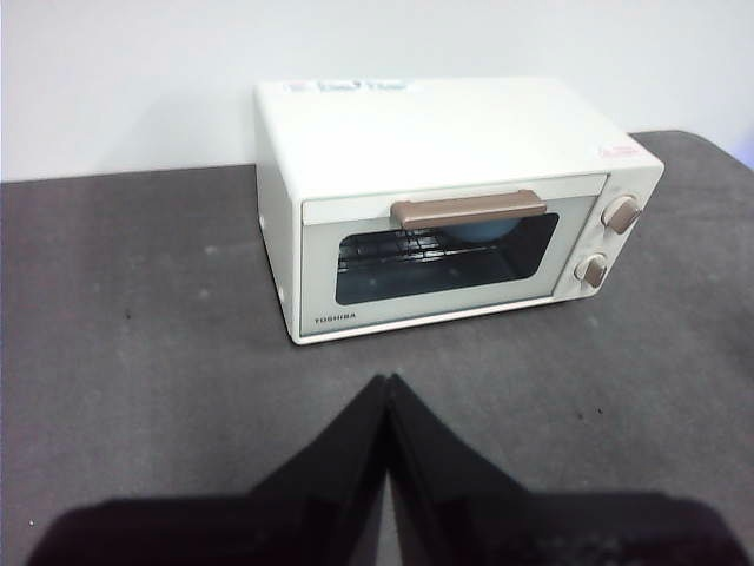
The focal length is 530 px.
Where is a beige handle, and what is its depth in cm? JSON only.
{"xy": [468, 210], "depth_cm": 44.1}
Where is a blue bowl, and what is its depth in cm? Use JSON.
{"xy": [483, 230], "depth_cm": 52.7}
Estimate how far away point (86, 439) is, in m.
0.455
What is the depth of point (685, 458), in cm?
51.6
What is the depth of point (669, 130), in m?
1.041
